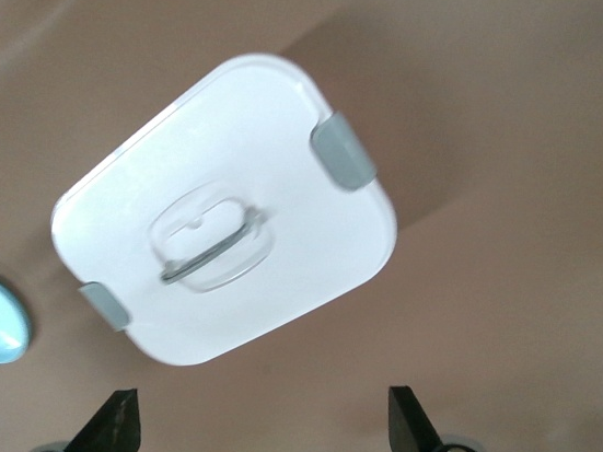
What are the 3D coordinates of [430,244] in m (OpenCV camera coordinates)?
(0.166, 0.024, 0.550)

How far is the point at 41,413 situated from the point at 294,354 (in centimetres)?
55.0

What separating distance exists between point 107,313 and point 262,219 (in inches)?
8.77

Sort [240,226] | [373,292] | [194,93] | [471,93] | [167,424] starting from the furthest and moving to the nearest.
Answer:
[167,424] > [373,292] > [471,93] > [240,226] > [194,93]

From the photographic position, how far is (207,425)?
29.06 inches

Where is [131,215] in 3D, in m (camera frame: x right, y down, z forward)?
(-0.171, -0.011, 0.423)

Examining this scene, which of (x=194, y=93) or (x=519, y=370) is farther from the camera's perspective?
(x=519, y=370)

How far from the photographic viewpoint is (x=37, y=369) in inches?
29.68

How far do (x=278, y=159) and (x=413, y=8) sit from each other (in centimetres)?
23.2

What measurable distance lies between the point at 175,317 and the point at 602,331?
21.50 inches

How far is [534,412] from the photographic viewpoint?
2.038 feet

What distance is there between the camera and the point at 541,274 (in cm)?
54.1

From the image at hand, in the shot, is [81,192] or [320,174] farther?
[81,192]

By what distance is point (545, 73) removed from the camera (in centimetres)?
45.9

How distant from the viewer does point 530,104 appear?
0.47m

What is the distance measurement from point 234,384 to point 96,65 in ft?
1.69

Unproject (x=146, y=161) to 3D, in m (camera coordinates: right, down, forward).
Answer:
(-0.147, -0.061, 0.399)

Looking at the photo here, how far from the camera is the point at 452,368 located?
0.61 metres

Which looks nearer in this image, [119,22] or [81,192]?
[81,192]

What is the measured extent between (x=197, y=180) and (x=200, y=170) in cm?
1.0

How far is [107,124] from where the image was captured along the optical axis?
55.5 cm

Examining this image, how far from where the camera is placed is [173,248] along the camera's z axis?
43.0 centimetres

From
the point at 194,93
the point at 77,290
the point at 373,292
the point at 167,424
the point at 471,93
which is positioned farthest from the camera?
the point at 167,424
